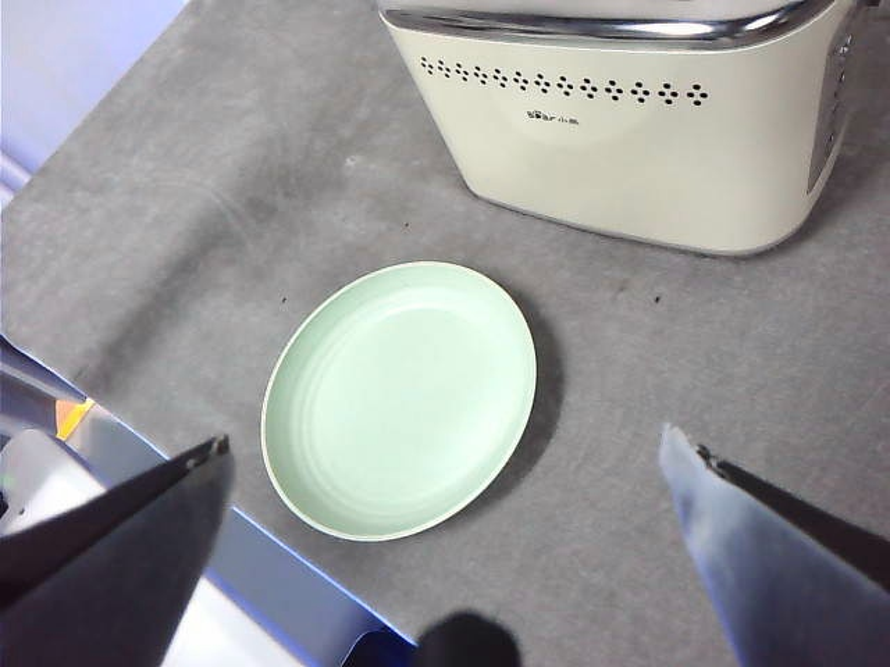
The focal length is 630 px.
For someone behind the camera facing the same way, is the toaster on their left-hand side? no
Should someone behind the camera, looking the same way, grab the toaster with their left or right hand if they want to reach across their body? left
